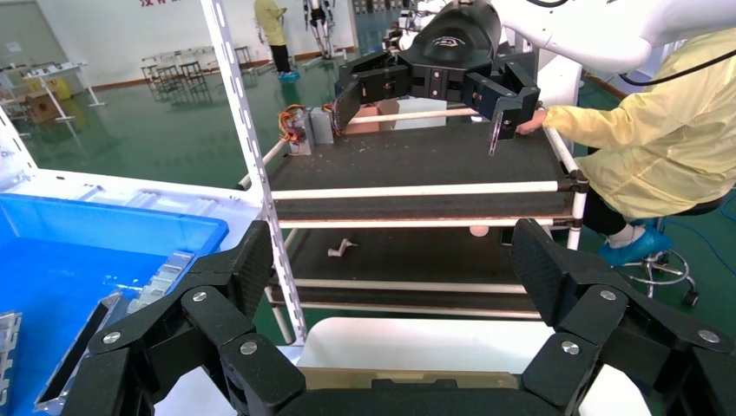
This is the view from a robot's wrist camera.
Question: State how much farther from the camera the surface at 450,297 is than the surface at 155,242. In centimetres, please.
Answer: 79 centimetres

